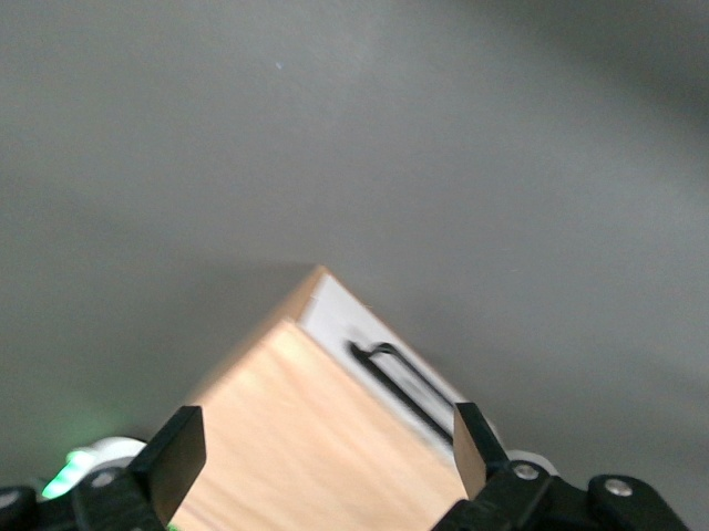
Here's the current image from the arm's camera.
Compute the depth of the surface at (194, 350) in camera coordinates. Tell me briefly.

Roughly 0.627 m.

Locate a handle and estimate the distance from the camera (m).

(399, 382), 0.449 m

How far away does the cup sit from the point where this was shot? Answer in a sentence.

I'd need a view that shows the cup, and this one doesn't.

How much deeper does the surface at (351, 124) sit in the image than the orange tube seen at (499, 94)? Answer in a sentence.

There isn't an orange tube in this view.

